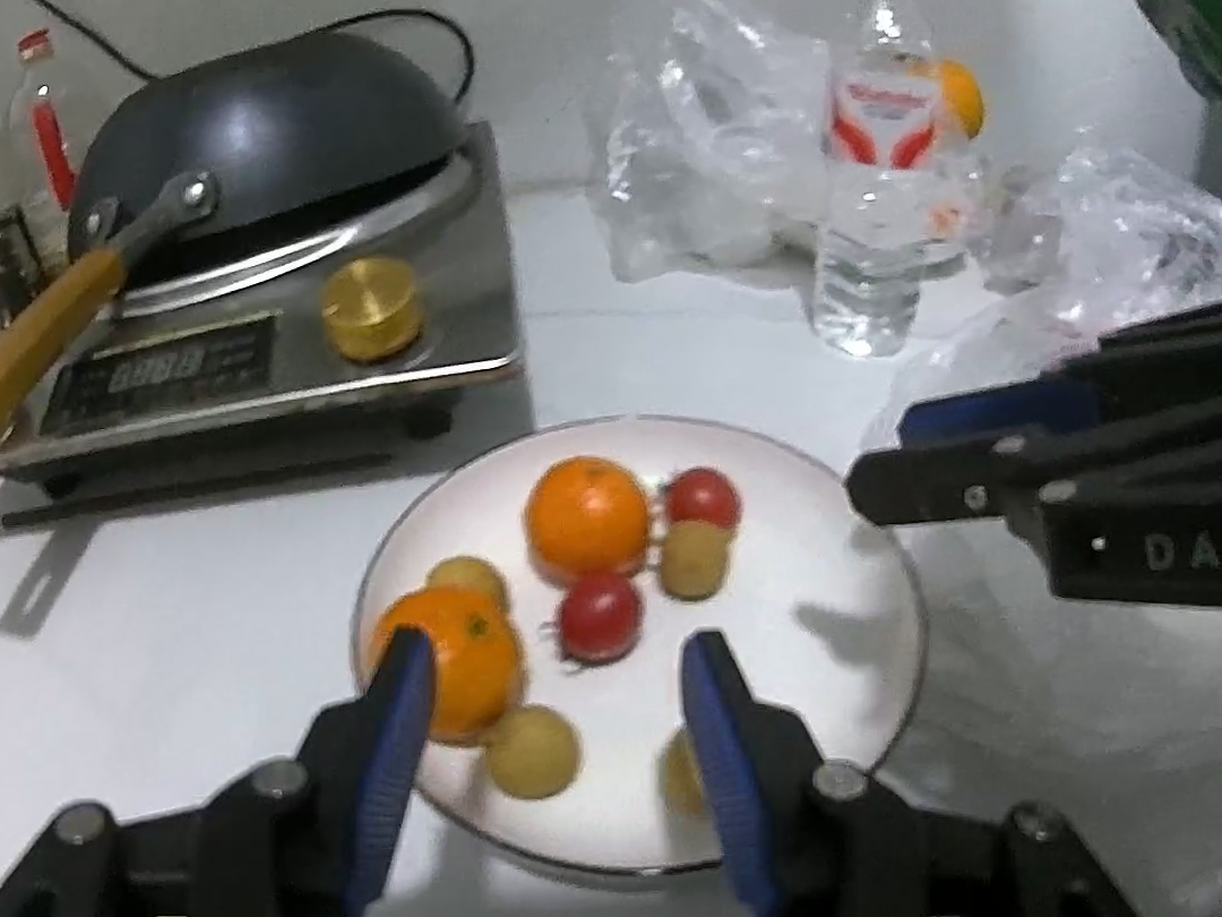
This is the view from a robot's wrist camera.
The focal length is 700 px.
<question>Can I get the width of the small red tomato at pixel (603, 610)?</question>
<answer>approx. 2.6 cm</answer>
<question>Which lies at the greater depth: the small red tomato at pixel (603, 610) or the stove?</question>
<answer>the stove</answer>
<question>Distance of the white plate from the lens?</question>
<answer>approx. 22.3 cm</answer>
